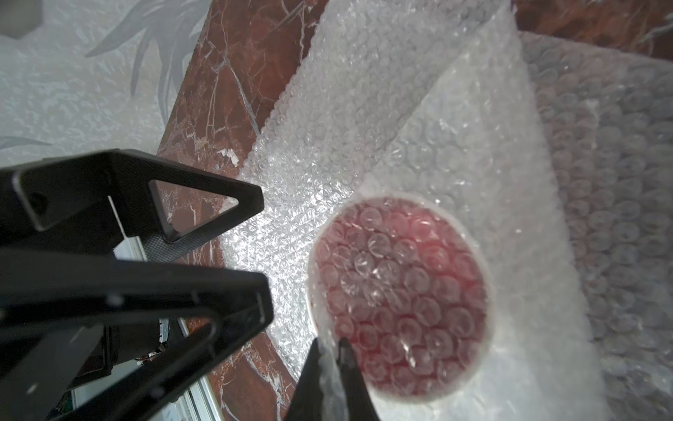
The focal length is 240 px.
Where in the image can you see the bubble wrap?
(400, 109)

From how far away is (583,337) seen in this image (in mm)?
126

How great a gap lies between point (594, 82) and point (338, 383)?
199 mm

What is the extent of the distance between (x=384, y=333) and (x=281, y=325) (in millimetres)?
176

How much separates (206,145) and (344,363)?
14.52 inches

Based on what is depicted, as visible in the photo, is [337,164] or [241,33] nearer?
[337,164]

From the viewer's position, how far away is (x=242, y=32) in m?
0.329

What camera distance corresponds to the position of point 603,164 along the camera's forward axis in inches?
5.10

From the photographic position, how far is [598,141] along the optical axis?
0.131 m

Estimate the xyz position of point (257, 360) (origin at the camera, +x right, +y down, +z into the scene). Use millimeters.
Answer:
(-80, 154, 263)

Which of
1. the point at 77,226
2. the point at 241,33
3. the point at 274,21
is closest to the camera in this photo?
the point at 77,226

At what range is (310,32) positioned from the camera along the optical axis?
0.258 metres

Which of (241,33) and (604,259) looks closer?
(604,259)

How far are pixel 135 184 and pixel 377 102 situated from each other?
0.178m

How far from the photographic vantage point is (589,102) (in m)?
0.134

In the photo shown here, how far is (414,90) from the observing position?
0.595 ft

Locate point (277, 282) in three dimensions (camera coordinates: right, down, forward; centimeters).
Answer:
(-5.3, 6.9, 24.7)

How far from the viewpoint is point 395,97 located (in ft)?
0.626
